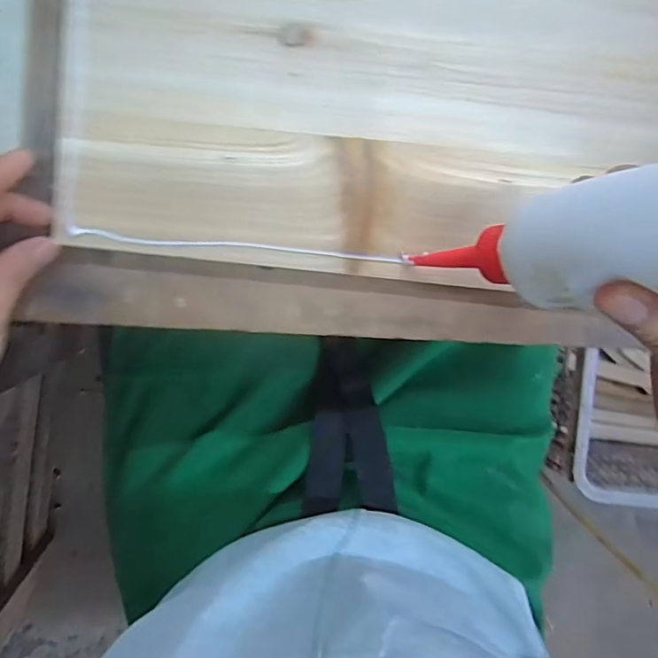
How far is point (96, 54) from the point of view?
279 mm

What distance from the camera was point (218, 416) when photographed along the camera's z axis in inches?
16.09

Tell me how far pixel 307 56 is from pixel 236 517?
30.5cm

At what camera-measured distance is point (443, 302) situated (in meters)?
0.329

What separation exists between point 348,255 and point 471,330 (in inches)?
3.76

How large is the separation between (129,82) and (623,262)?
265 mm

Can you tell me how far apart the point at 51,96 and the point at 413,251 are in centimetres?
23.0

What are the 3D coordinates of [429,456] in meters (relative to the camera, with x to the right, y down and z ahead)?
(0.074, 0.093, 0.407)

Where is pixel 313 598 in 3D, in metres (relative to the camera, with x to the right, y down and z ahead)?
(-0.009, 0.133, 0.276)

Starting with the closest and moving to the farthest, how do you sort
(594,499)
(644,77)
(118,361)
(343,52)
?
(343,52) < (644,77) < (118,361) < (594,499)

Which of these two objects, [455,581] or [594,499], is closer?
[455,581]

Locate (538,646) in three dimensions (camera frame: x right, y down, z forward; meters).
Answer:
(0.129, 0.196, 0.354)

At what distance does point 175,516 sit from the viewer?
0.386 metres

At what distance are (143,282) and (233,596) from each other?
0.175m

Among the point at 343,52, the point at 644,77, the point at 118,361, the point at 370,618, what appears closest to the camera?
the point at 370,618

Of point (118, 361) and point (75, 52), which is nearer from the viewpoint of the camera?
point (75, 52)

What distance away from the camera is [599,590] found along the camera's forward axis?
1.186 meters

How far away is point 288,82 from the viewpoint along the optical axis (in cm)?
30.3

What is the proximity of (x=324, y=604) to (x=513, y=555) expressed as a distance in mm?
195

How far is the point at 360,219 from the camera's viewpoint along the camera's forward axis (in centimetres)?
31.6

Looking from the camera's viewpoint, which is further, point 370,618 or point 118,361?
point 118,361

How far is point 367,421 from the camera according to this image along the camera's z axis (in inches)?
15.04

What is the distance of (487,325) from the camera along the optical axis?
34.7 centimetres
